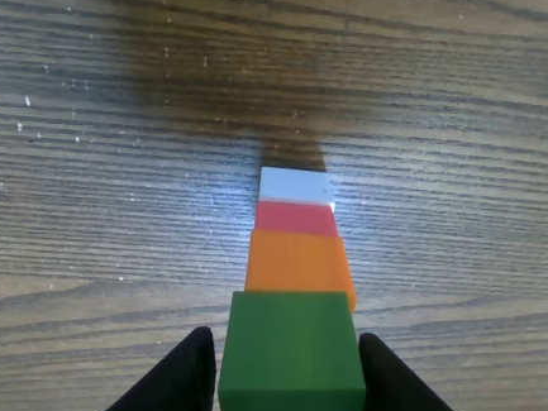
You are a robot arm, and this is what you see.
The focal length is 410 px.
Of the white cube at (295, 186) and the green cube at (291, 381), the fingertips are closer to the green cube.
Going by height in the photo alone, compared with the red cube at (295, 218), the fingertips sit lower.
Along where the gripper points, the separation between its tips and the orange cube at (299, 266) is 0.7 in.
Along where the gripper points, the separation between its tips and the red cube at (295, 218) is 1.7 in.
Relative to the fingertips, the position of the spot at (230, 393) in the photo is lower.
